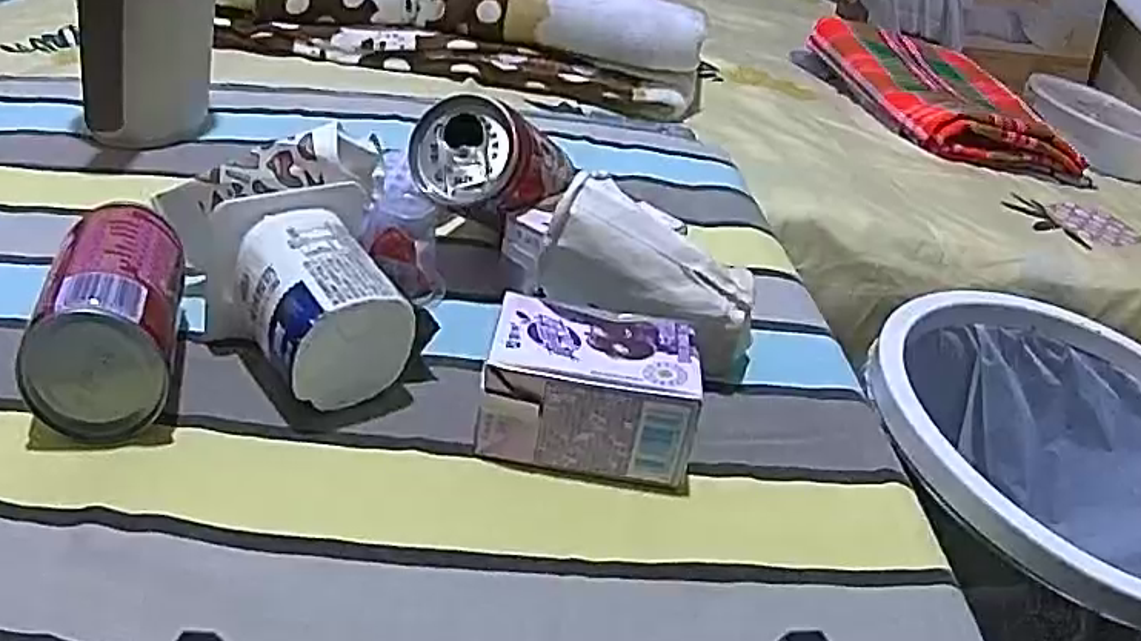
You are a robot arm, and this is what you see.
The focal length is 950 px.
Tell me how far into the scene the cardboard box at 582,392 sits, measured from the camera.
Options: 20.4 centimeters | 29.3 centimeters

29.3 centimeters

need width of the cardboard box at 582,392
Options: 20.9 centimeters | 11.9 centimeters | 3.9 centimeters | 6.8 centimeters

6.8 centimeters

